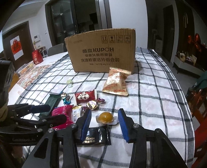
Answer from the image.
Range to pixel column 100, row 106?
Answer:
I'd estimate 0.177 meters.
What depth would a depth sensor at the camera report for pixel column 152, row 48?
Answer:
Roughly 2.550 meters from the viewpoint.
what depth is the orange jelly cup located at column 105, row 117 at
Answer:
Looks like 0.138 meters.
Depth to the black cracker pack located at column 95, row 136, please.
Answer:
The depth is 0.117 meters.
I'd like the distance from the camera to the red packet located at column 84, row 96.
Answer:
I'd say 0.181 meters.
